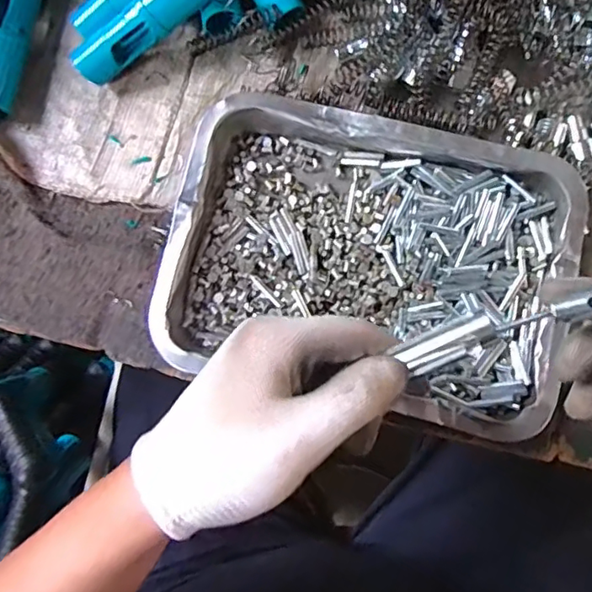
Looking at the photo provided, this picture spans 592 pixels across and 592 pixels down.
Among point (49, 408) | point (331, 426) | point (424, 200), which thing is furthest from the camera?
point (49, 408)

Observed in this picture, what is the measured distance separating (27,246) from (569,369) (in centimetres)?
35.9

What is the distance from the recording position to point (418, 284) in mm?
352

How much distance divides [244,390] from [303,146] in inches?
8.12

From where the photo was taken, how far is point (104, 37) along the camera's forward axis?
388 millimetres

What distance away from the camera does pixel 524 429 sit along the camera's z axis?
1.064 ft

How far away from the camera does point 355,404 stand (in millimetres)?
224

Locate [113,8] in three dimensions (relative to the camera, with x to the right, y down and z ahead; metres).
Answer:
(-0.129, -0.208, 0.391)

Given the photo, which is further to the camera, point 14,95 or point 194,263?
point 14,95

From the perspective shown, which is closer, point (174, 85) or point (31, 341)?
point (174, 85)

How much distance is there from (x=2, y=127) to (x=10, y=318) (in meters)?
0.142

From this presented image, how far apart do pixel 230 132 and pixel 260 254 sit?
0.286 feet

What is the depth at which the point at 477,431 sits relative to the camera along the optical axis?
0.330 meters

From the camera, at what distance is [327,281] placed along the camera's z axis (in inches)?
14.41

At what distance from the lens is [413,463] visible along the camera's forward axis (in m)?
0.529

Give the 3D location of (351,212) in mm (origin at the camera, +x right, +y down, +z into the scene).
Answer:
(39, -58, 367)

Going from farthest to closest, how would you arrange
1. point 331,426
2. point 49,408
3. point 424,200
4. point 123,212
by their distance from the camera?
point 49,408 → point 123,212 → point 424,200 → point 331,426

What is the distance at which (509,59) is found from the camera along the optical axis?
1.244ft

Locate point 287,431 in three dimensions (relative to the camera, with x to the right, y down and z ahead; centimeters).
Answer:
(-0.2, 5.2, 22.1)

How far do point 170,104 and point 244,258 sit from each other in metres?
0.137

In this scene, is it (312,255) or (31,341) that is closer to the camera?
(312,255)

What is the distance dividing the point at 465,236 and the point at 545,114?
10.8cm

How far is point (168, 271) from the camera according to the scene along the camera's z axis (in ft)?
1.175
